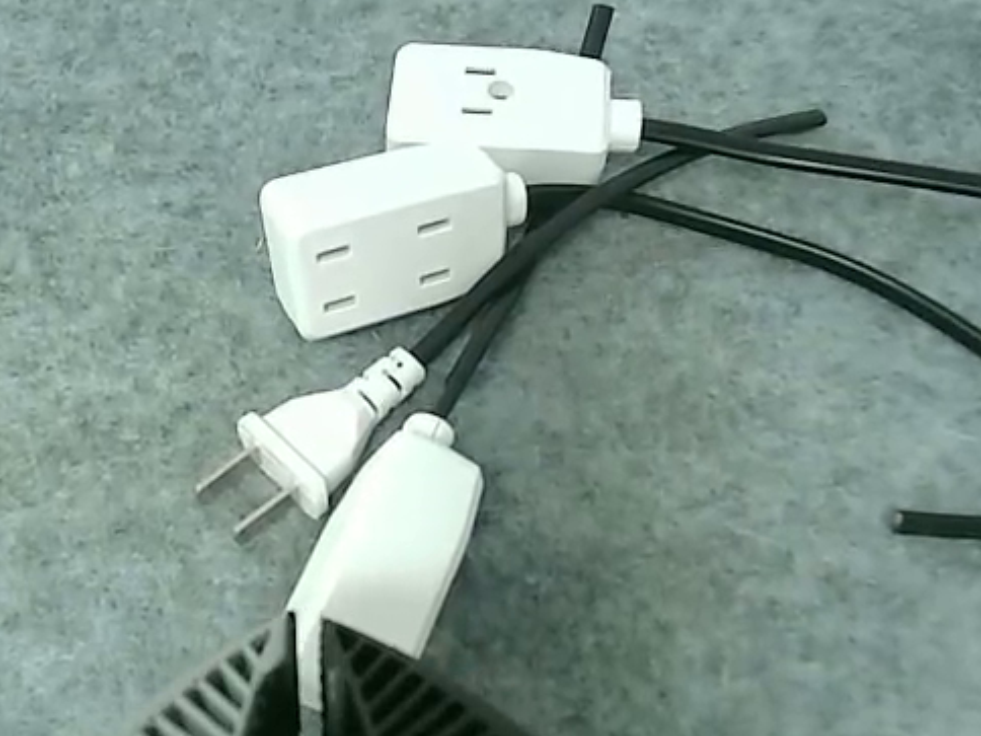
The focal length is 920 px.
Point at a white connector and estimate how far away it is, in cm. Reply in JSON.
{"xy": [538, 110], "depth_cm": 18.9}
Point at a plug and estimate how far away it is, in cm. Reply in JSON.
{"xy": [386, 236], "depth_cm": 18.0}
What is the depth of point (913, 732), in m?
0.175
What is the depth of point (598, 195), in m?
0.198
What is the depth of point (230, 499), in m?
0.183
